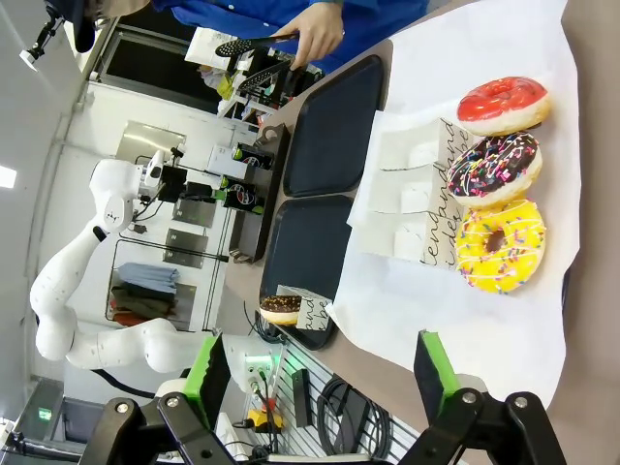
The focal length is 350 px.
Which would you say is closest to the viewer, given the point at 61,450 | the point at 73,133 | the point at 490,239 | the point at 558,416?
the point at 558,416

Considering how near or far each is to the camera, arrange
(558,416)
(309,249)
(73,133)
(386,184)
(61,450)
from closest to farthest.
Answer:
1. (558,416)
2. (386,184)
3. (309,249)
4. (61,450)
5. (73,133)

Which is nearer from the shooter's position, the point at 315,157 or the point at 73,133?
the point at 315,157

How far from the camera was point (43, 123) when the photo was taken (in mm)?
2857

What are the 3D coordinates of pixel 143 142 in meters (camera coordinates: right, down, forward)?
(-2.112, -1.222, 3.986)

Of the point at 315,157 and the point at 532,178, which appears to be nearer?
the point at 532,178

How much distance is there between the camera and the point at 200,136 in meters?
4.252

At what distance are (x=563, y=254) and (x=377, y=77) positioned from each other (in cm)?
45.4

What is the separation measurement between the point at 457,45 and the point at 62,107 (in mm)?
4402

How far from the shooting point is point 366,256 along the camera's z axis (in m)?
0.445

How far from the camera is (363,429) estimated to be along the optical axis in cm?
62.5

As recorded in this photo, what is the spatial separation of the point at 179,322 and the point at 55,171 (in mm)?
2573

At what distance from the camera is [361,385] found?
456 mm

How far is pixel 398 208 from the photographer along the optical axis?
1.305ft

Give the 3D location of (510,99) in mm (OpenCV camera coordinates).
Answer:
(179, -126, 262)

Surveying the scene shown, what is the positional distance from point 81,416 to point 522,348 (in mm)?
5341

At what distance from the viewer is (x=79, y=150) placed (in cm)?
365.7

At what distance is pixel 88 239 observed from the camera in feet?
2.431

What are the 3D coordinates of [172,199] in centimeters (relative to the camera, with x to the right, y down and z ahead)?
(-34.3, -10.0, 82.4)

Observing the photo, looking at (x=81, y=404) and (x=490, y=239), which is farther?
(x=81, y=404)

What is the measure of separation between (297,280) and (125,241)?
4044 millimetres

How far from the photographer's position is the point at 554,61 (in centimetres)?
26.0

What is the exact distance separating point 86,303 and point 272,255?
4187 millimetres
